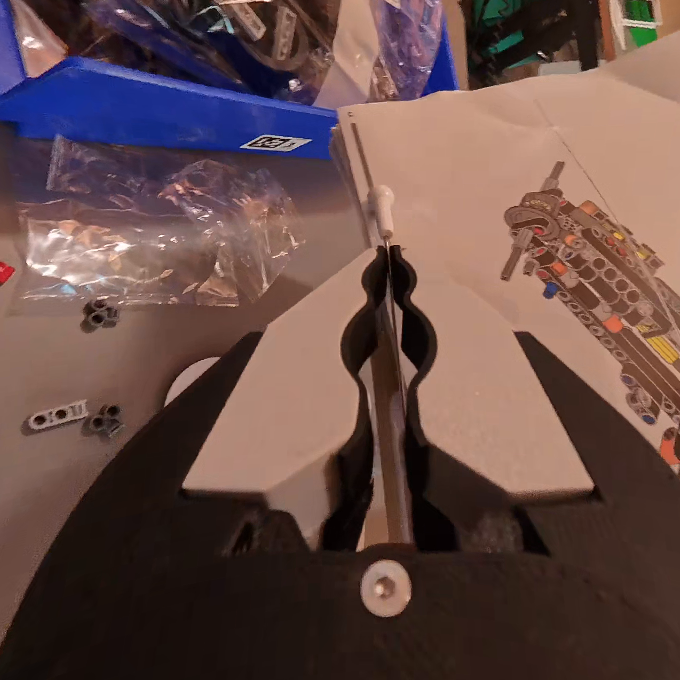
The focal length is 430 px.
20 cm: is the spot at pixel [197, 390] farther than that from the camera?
no
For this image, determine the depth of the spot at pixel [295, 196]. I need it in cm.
Its depth is about 33.7 cm.
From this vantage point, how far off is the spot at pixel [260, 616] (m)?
I'd estimate 0.052 m.
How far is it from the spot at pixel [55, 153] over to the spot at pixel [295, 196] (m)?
Straight line: 0.157 m.
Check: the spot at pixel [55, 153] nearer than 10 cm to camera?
no
